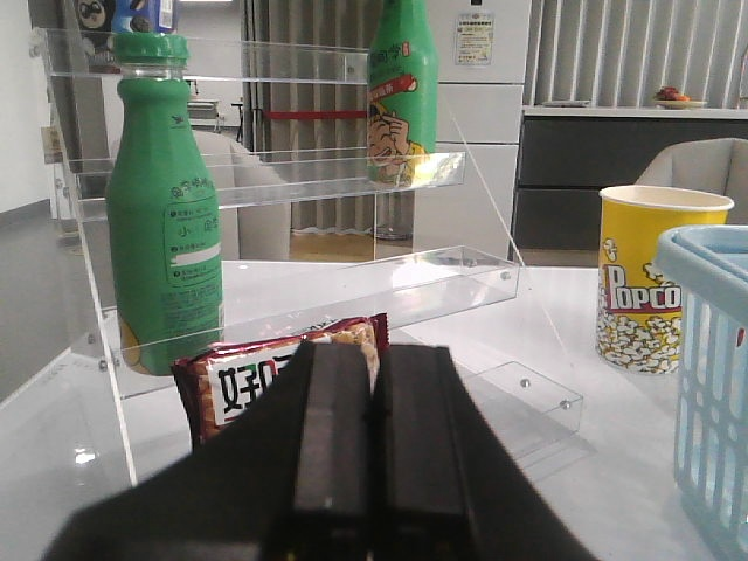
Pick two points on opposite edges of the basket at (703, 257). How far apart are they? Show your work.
Actual size: about 20.2 cm
Edges: (701, 226), (701, 532)
Size in pixels = 532 - 226 = 306 px
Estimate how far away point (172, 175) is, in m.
0.341
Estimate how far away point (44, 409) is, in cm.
51.7
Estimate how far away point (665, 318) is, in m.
0.568
